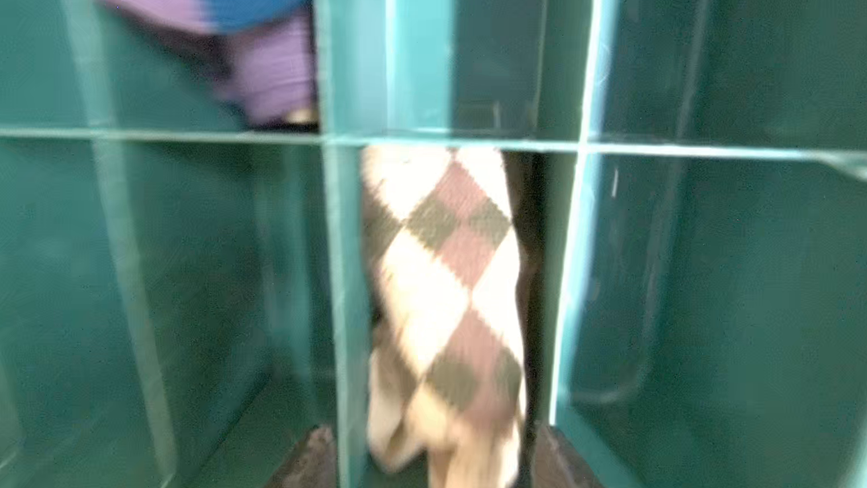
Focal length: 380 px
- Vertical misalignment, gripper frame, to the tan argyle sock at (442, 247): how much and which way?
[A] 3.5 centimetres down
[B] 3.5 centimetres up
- [B] 3.5 centimetres up
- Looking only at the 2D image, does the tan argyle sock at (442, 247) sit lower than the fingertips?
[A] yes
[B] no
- [B] no
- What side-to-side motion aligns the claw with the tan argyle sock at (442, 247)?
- 0.3 centimetres right
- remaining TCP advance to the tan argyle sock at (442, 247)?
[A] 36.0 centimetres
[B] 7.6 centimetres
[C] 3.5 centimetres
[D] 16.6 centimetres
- [C] 3.5 centimetres
